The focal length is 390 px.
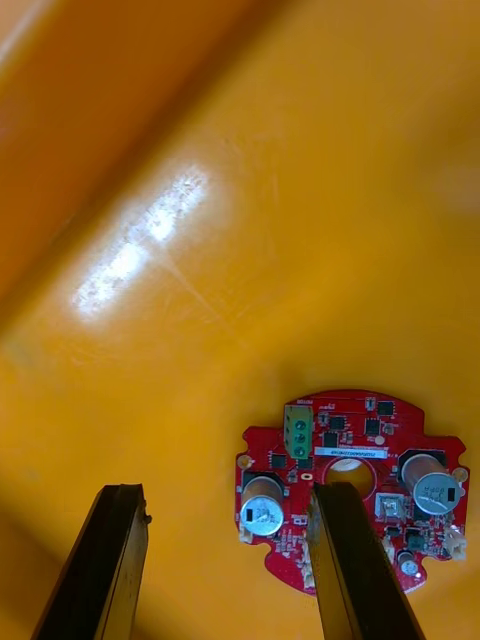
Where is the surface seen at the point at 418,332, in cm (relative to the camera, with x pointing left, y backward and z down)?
(-7.0, -14.6, 0.8)

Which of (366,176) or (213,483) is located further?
(213,483)

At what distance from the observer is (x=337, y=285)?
0.476 feet

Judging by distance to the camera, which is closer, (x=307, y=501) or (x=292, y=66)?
(x=292, y=66)

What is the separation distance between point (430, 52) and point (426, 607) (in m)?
0.226

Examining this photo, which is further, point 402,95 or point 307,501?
point 307,501

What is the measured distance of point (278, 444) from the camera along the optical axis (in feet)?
0.521

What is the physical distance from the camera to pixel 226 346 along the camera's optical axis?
6.14 inches

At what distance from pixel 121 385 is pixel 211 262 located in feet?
0.216

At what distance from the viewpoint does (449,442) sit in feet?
0.495

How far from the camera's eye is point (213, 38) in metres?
0.126

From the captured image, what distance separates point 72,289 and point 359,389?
121 mm

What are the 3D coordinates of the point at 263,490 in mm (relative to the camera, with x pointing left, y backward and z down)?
(-13, -148, 68)

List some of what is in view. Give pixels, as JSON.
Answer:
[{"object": "red circuit board", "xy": [350, 484]}]

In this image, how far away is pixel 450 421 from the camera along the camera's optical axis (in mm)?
154

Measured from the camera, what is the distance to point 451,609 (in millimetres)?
175

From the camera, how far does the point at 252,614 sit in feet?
0.627

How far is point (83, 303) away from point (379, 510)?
14.6 cm
